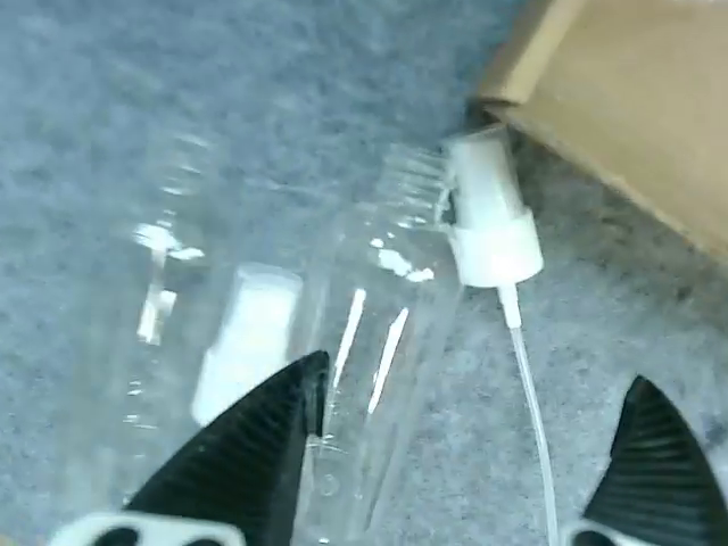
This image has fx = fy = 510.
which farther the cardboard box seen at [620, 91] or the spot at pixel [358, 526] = spot at pixel [358, 526]
